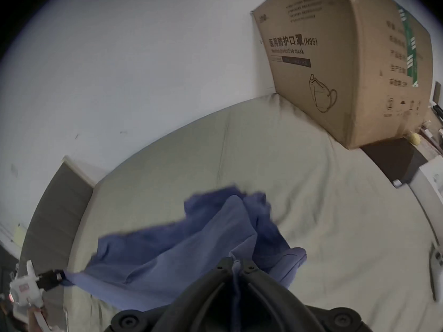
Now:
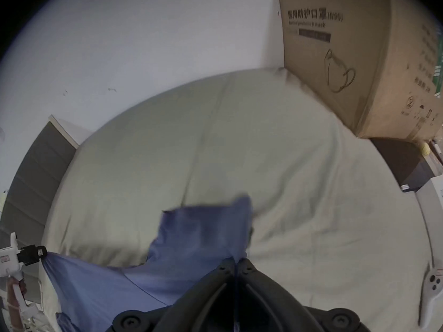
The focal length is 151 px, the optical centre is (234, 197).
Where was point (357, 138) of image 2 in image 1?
[348, 150]
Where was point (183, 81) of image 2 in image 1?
[188, 119]
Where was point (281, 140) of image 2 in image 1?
[283, 166]
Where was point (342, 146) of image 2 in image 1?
[335, 161]
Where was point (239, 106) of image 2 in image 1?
[244, 140]
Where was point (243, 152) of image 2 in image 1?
[254, 181]
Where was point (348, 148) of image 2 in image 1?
[341, 161]
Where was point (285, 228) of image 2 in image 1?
[295, 237]
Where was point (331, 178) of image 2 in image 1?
[328, 191]
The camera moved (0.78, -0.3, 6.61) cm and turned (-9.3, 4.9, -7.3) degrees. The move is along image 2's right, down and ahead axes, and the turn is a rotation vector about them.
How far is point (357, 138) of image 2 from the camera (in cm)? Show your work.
Match in image 1: (348, 150)
Lens distortion: too large to triangulate
Estimated depth ≈ 27.2 cm
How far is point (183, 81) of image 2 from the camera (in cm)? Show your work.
Match in image 1: (188, 119)
Lens distortion: too large to triangulate
Estimated depth ≈ 59.1 cm
